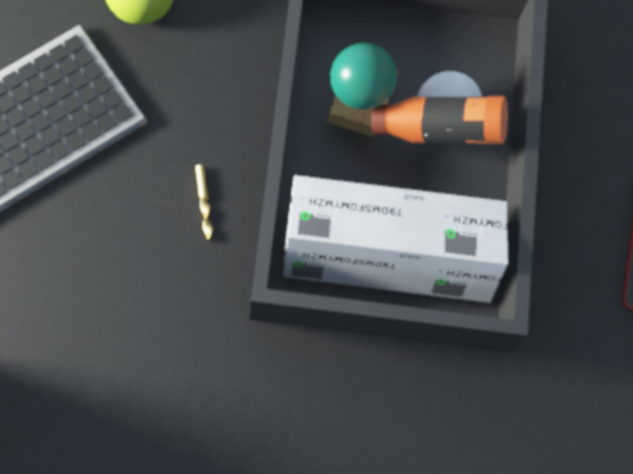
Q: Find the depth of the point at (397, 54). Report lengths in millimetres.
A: 1276
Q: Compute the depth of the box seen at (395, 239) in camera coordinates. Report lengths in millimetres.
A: 1122
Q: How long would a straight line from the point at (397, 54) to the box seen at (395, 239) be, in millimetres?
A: 250
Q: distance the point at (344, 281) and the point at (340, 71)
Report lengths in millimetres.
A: 204
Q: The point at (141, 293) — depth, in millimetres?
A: 1176
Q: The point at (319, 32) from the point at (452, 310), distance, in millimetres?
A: 333
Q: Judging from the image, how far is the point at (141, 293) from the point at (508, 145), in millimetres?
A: 412
